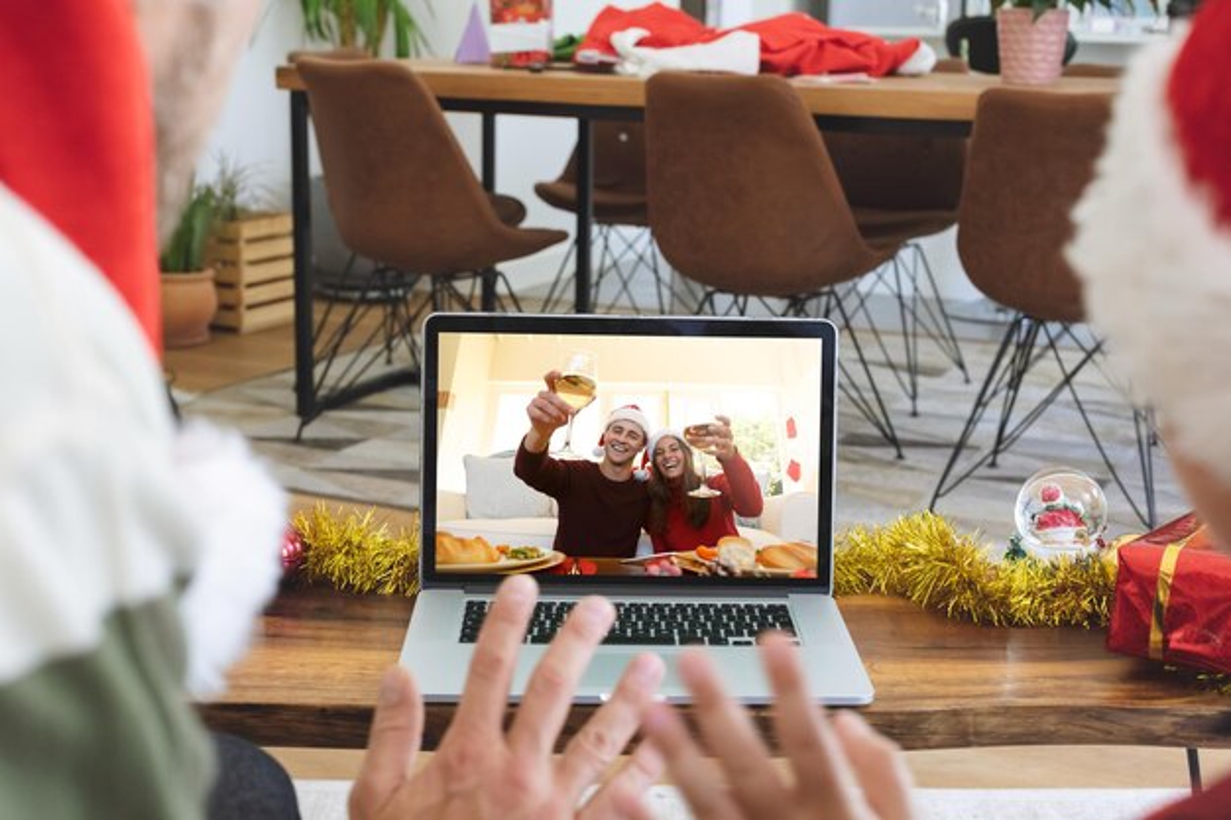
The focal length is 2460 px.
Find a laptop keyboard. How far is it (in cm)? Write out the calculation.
Position in the image: (657, 624)
Edges: (465, 624), (791, 624)
Size in the image = 791 - 465 = 326 px
True size ≈ 28.2 cm
Depth = focal length × true size / size in the image = 2460 × 28.2 / 326 = 212.8 cm
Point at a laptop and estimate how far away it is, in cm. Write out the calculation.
Position in the image: (638, 585)
Edges: (421, 467), (830, 522)
Size in the image = √((830 - 421)² + (522 - 467)²) = 413 px
True size ≈ 36.9 cm
Depth = focal length × true size / size in the image = 2460 × 36.9 / 413 = 219.8 cm
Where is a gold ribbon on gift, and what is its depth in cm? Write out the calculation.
Position in the image: (1163, 596)
Edges: (1153, 659), (1172, 545)
Size in the image = √((1172 - 1153)² + (659 - 545)²) = 116 px
True size ≈ 9.6 cm
Depth = focal length × true size / size in the image = 2460 × 9.6 / 116 = 203.6 cm
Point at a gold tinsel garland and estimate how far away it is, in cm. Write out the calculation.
Position in the image: (856, 571)
Edges: (307, 547), (1110, 583)
Size in the image = √((1110 - 307)² + (583 - 547)²) = 804 px
True size ≈ 72.1 cm
Depth = focal length × true size / size in the image = 2460 × 72.1 / 804 = 220.6 cm
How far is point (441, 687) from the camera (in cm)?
197.7
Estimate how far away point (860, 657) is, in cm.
205.9
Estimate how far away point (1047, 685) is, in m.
2.008
